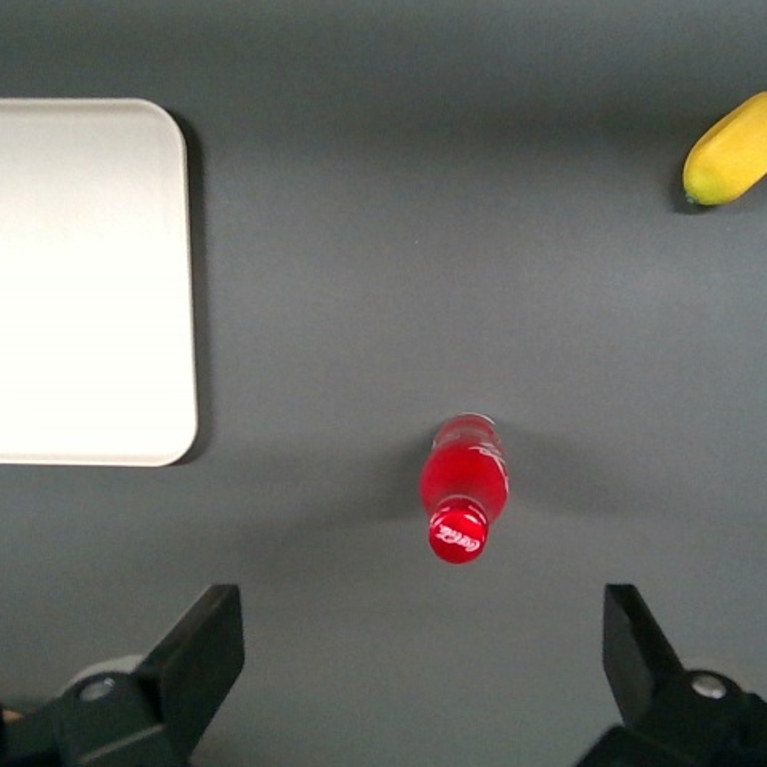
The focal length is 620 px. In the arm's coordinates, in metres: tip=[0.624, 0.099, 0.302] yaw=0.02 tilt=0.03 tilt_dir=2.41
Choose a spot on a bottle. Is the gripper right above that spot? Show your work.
Bottle: at (464, 483)
Where the gripper would land: (454, 410)
Offset right in the picture ≈ 0.010 m
Offset up in the picture ≈ -0.015 m
Picture right, in the arm's axes = (cos(yaw), sin(yaw)) = (cos(0.02), sin(0.02)) = (1.000, 0.020)
Picture up, in the arm's axes = (-sin(yaw), cos(yaw)) = (-0.020, 1.000)
Move = offset right · picture right + offset up · picture up = 0.010 · (1.000, 0.020) + (-0.015) · (-0.020, 1.000) = (0.010, -0.015) m
New position = tip + move = (0.624, 0.099) + (0.010, -0.015) = (0.634, 0.084) m
Length of the move = √(0.010² + (-0.015)²) = 0.018 m
Lined up (within 0.02 m)? 0.018 < 0.02, so yes
